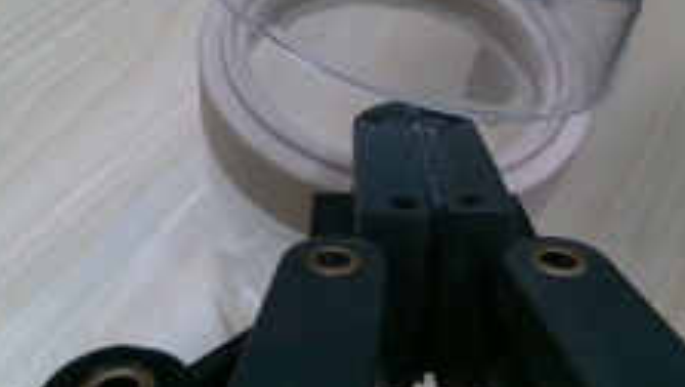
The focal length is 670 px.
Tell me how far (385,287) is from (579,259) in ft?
0.07

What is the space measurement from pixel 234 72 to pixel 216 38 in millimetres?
11

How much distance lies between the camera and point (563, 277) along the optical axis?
0.235ft

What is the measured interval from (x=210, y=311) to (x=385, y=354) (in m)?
0.14

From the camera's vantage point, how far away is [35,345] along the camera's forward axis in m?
0.19

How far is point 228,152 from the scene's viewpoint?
4.34 inches

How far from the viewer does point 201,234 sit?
0.21m

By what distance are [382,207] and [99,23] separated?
22.0cm

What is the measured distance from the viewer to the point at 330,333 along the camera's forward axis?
0.07 m

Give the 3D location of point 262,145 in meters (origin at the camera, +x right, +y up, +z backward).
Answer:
(-0.012, 0.007, -0.103)

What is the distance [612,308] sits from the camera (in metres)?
0.07

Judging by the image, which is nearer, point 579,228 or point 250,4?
point 250,4

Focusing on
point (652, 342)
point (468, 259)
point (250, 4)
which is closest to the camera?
point (652, 342)

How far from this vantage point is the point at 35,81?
0.802 ft

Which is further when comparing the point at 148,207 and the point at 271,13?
the point at 148,207

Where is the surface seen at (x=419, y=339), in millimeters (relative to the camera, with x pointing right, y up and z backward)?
(10, -18, -85)

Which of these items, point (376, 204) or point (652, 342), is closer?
point (652, 342)

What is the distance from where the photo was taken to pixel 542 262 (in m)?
0.07

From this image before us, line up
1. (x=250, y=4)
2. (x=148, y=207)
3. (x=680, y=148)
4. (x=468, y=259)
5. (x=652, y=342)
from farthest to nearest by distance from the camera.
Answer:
(x=680, y=148) → (x=148, y=207) → (x=250, y=4) → (x=468, y=259) → (x=652, y=342)

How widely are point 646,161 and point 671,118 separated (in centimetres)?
3.1

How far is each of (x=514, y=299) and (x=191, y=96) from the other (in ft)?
0.65

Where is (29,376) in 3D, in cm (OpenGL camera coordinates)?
(-8.3, -4.9, -18.2)

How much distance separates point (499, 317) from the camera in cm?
7.9
